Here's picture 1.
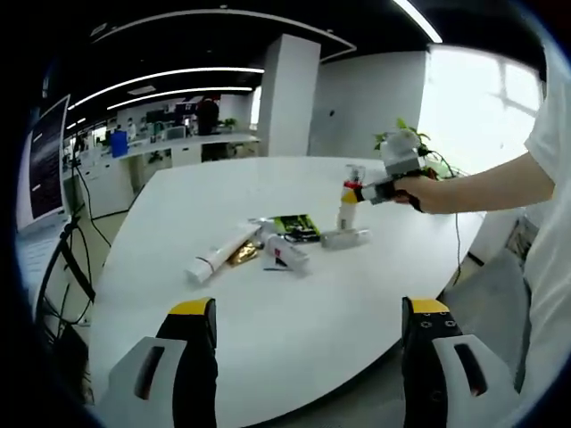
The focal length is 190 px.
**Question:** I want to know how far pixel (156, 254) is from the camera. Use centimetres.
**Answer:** about 30.0 centimetres

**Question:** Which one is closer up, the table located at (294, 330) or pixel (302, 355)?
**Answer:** pixel (302, 355)

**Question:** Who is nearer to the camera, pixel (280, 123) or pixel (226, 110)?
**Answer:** pixel (280, 123)

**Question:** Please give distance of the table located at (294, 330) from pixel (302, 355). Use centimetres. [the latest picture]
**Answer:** about 4.0 centimetres

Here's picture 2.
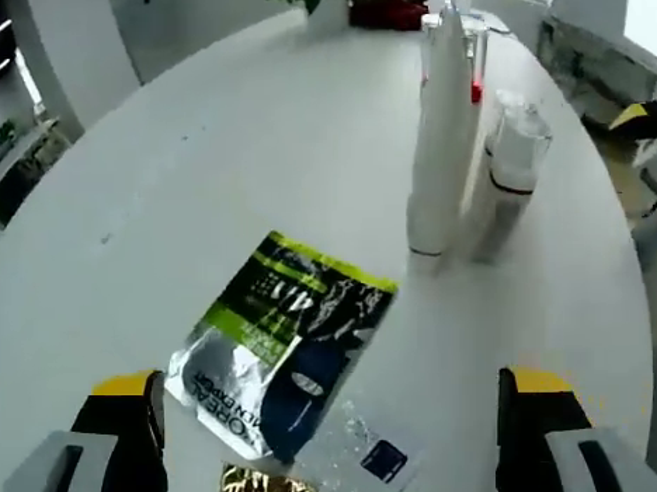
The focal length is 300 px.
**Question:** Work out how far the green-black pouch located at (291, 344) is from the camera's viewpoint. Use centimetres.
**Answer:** about 19.5 centimetres

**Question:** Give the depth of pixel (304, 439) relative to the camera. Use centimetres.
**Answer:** about 15.5 centimetres

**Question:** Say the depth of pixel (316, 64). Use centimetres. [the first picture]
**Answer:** about 226.7 centimetres

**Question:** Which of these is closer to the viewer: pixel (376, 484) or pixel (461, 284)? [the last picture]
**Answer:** pixel (376, 484)

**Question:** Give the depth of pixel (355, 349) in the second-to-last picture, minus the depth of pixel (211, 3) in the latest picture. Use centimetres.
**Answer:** -151.9 centimetres

